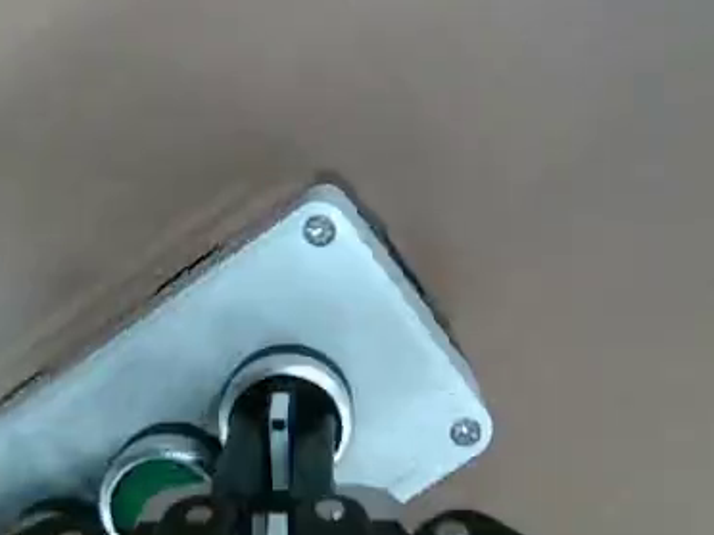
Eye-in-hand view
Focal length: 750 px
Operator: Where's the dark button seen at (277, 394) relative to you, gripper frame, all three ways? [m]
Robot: Shift 0.002 m left, 0.010 m up and 0.002 m forward.
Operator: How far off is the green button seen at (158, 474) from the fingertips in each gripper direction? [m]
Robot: Roughly 0.028 m left, 0.008 m down and 0.001 m forward.
